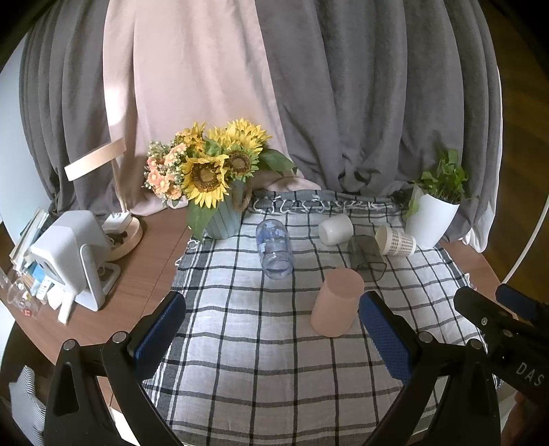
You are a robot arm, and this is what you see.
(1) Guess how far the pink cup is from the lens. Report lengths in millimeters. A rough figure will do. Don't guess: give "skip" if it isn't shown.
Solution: Around 264 mm.
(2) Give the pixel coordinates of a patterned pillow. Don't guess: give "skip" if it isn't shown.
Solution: skip
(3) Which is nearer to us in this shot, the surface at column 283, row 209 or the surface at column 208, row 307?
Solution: The surface at column 208, row 307.
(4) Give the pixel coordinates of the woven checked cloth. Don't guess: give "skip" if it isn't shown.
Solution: column 260, row 370
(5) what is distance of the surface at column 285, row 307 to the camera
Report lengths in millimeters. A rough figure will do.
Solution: Around 363 mm.
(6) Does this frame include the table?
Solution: Yep.
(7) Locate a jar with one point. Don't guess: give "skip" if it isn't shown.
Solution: column 274, row 248
